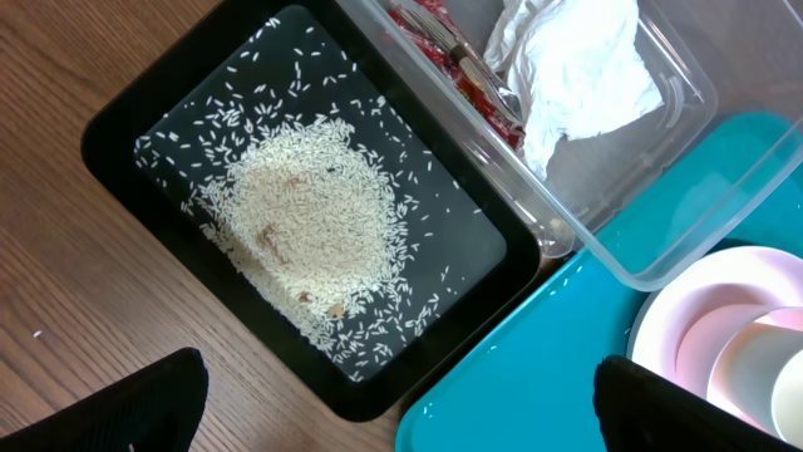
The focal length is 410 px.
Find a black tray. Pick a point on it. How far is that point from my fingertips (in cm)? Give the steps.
Where the fingertips would meet: at (399, 371), depth ≈ 9.5 cm
Black tray: at (163, 92), depth ≈ 27.7 cm
Forward = object depth - fingertip depth = 27.7 - 9.5 = 18.2 cm
Right of the fingertips ≈ -16.3 cm
Down from the fingertips ≈ -12.6 cm
Total distance = √(forward² + right² + down²) = √(18.2² + (-16.3)² + (-12.6)²) = 27.5 cm
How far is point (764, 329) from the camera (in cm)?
28.1
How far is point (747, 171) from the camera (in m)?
0.338
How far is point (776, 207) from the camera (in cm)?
34.3
